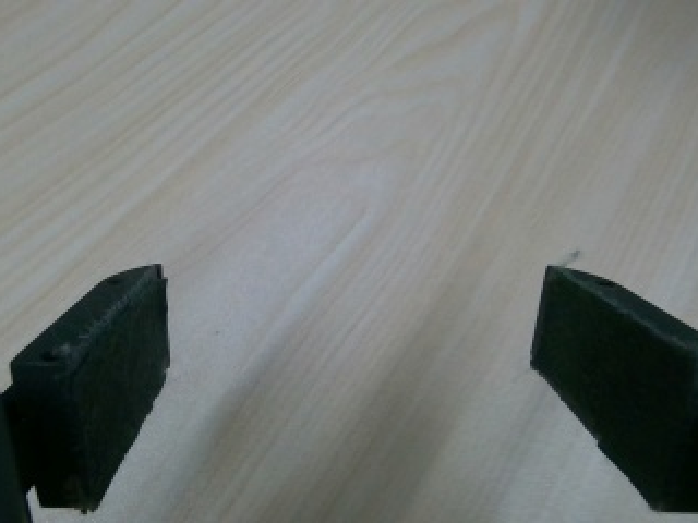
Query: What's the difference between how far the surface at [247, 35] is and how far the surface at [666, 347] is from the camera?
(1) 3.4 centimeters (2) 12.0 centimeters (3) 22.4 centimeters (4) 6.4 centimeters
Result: 2
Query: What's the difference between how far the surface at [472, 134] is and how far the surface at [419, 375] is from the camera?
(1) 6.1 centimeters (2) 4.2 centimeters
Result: 2
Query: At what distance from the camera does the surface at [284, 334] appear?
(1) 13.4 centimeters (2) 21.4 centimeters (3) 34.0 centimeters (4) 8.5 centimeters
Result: 1
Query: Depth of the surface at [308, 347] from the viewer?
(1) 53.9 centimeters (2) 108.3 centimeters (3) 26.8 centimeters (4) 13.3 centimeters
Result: 4
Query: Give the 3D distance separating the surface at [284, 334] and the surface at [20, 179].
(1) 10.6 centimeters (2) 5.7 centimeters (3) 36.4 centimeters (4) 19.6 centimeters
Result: 1
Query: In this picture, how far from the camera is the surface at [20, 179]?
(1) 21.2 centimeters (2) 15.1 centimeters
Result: 2
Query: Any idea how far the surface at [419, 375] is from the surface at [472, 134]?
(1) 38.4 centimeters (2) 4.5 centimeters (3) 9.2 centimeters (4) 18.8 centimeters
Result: 3
